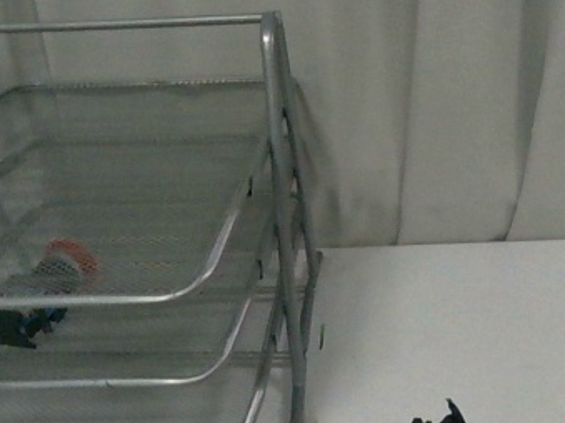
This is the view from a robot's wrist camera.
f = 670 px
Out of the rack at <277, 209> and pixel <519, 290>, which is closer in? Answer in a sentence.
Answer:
That's the rack at <277, 209>.
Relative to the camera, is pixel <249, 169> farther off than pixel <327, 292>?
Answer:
nope
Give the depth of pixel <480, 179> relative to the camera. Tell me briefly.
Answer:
Looks like 650 mm.
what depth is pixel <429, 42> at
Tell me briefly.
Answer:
Estimated at 595 mm.
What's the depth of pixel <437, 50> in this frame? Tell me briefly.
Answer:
Somewhere near 597 mm.
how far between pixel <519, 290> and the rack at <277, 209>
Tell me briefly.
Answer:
About 279 mm, straight-line.
